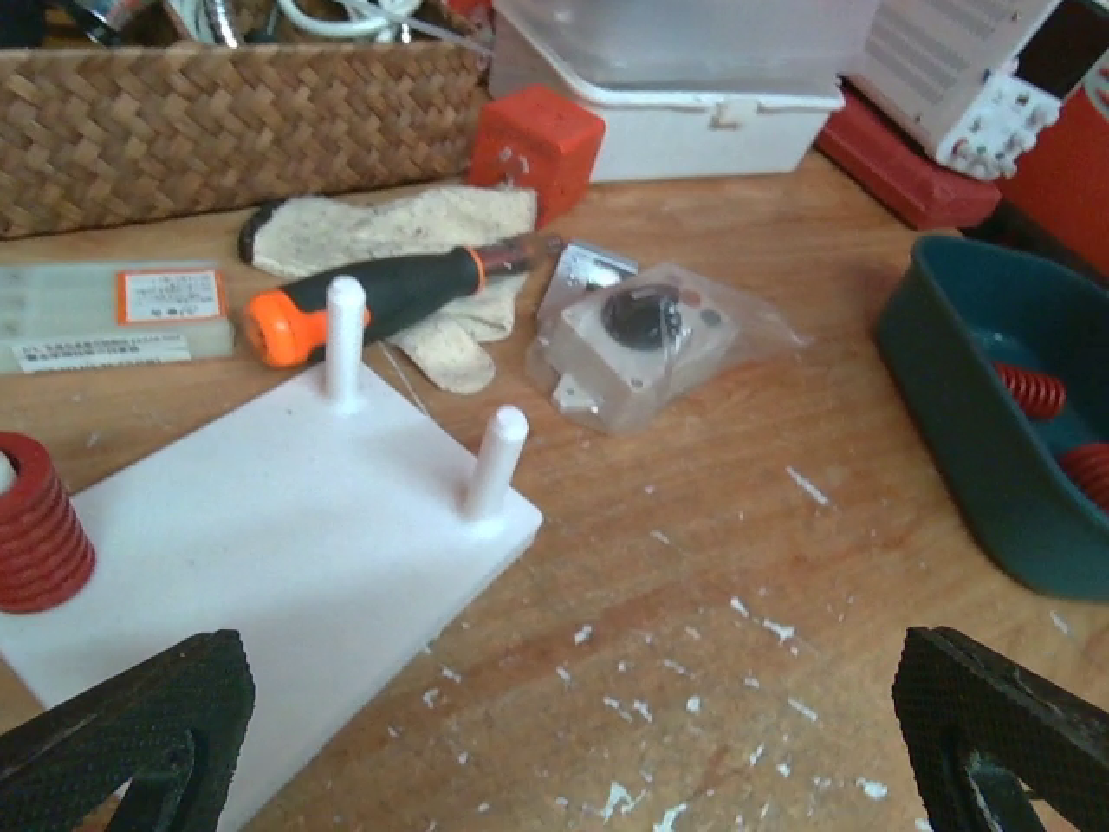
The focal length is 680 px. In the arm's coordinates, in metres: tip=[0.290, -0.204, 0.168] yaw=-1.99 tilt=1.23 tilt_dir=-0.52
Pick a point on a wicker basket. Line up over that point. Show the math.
Wicker basket: at (129, 134)
Where the gripper would land: below the picture
Offset right in the picture ≈ -0.184 m
Offset up in the picture ≈ 0.260 m
Picture right, in the arm's axes = (cos(yaw), sin(yaw)) = (cos(-1.99), sin(-1.99)) = (-0.407, -0.913)
Picture up, in the arm's axes = (-sin(yaw), cos(yaw)) = (0.913, -0.407)
Move = offset right × picture right + offset up × picture up = -0.184 × (-0.407, -0.913) + 0.260 × (0.913, -0.407) = (0.312, 0.062) m
New position = tip + move = (0.290, -0.204) + (0.312, 0.062) = (0.602, -0.142) m
Length of the move = √(0.312² + 0.062²) = 0.318 m
Lined up before moving (within 0.02 m)? 0.318 ≥ 0.02, so no
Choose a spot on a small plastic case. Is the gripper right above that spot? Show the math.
Small plastic case: at (633, 345)
Where the gripper would land: below the picture
Offset right in the picture ≈ 0.058 m
Offset up in the picture ≈ 0.208 m
Picture right, in the arm's axes = (cos(yaw), sin(yaw)) = (cos(-1.99), sin(-1.99)) = (-0.407, -0.913)
Picture up, in the arm's axes = (-sin(yaw), cos(yaw)) = (0.913, -0.407)
Move = offset right × picture right + offset up × picture up = 0.058 × (-0.407, -0.913) + 0.208 × (0.913, -0.407) = (0.166, -0.138) m
New position = tip + move = (0.290, -0.204) + (0.166, -0.138) = (0.456, -0.342) m
Length of the move = √(0.166² + (-0.138)²) = 0.216 m
Lined up (within 0.02 m)? 0.216 ≥ 0.02, so no
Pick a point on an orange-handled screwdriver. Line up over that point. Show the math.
Orange-handled screwdriver: at (409, 286)
Where the gripper would land: below the picture
Offset right in the picture ≈ -0.048 m
Offset up in the picture ≈ 0.222 m
Picture right, in the arm's axes = (cos(yaw), sin(yaw)) = (cos(-1.99), sin(-1.99)) = (-0.407, -0.913)
Picture up, in the arm's axes = (-sin(yaw), cos(yaw)) = (0.913, -0.407)
Move = offset right × picture right + offset up × picture up = -0.048 × (-0.407, -0.913) + 0.222 × (0.913, -0.407) = (0.222, -0.047) m
New position = tip + move = (0.290, -0.204) + (0.222, -0.047) = (0.512, -0.251) m
Length of the move = √(0.222² + (-0.047)²) = 0.227 m
Lined up before moving (within 0.02 m)? 0.227 ≥ 0.02, so no
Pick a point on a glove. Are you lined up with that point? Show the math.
Glove: at (309, 234)
Where the gripper would land: below the picture
Offset right in the picture ≈ -0.109 m
Offset up in the picture ≈ 0.278 m
Picture right, in the arm's axes = (cos(yaw), sin(yaw)) = (cos(-1.99), sin(-1.99)) = (-0.407, -0.913)
Picture up, in the arm's axes = (-sin(yaw), cos(yaw)) = (0.913, -0.407)
Move = offset right × picture right + offset up × picture up = -0.109 × (-0.407, -0.913) + 0.278 × (0.913, -0.407) = (0.298, -0.014) m
New position = tip + move = (0.290, -0.204) + (0.298, -0.014) = (0.588, -0.218) m
Length of the move = √(0.298² + (-0.014)²) = 0.298 m
Lined up (within 0.02 m)? 0.298 ≥ 0.02, so no
